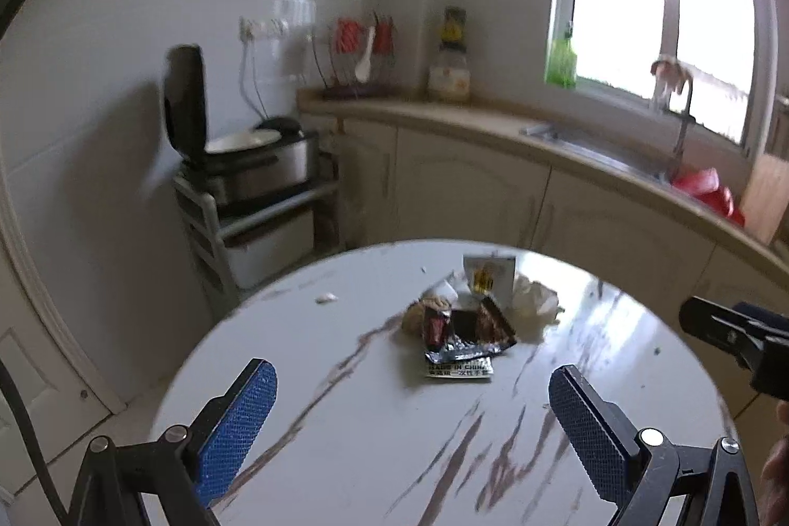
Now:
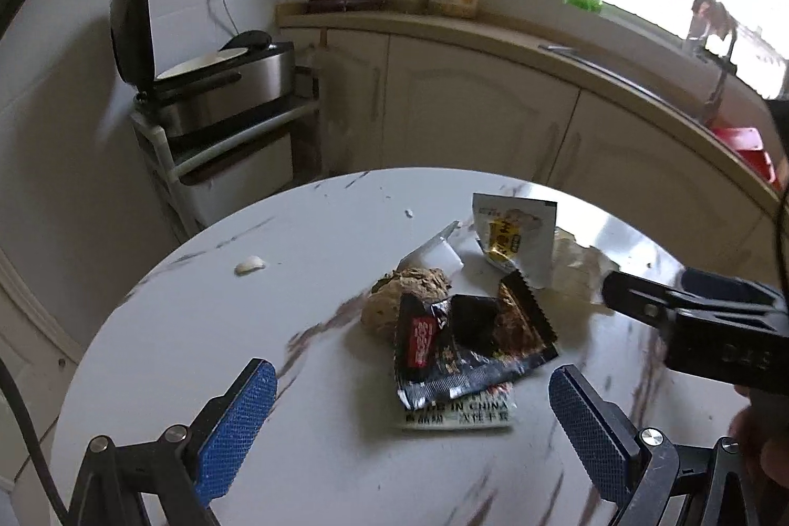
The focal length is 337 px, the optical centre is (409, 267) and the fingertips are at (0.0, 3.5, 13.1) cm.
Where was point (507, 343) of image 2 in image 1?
[484, 335]
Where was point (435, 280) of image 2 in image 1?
[443, 301]
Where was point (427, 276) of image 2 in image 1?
[438, 299]
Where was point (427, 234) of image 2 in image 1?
[436, 278]
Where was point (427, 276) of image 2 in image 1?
[438, 299]
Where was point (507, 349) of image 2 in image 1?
[485, 338]
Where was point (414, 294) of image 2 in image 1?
[431, 307]
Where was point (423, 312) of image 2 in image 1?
[436, 316]
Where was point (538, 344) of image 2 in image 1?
[504, 337]
